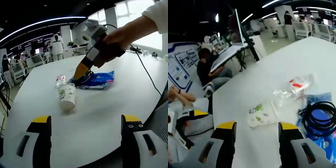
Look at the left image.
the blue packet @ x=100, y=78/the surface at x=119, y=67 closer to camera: blue packet @ x=100, y=78
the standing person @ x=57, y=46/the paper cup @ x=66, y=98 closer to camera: paper cup
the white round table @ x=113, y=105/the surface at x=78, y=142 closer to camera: surface at x=78, y=142
